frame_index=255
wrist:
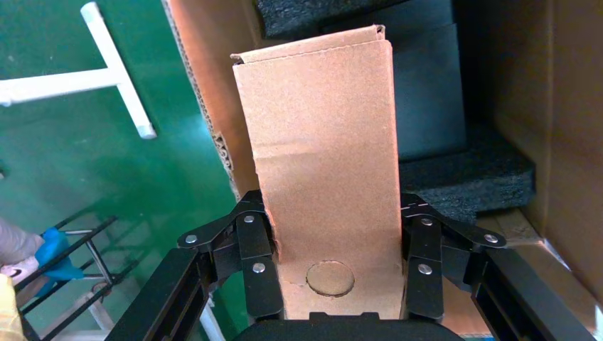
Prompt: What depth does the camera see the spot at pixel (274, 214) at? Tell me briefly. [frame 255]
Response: 12.9 cm or so.

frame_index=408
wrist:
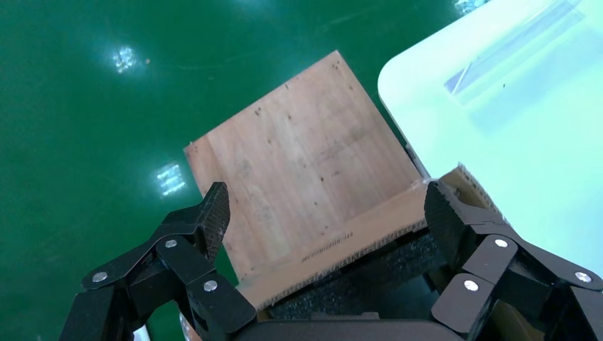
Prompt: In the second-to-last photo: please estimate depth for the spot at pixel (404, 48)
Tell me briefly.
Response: Somewhere near 40.8 cm.

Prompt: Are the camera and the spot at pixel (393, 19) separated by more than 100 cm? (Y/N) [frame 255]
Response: N

